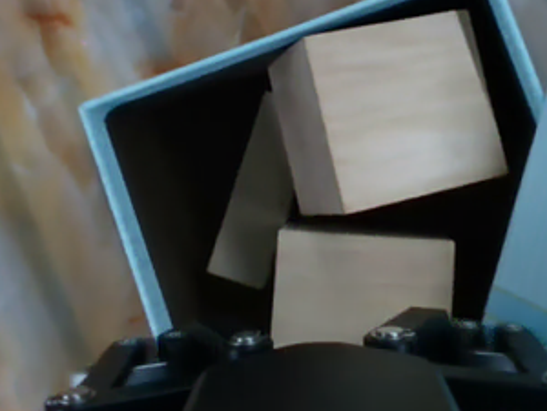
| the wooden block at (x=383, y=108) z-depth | 272 mm |
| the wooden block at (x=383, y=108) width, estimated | 75 mm |
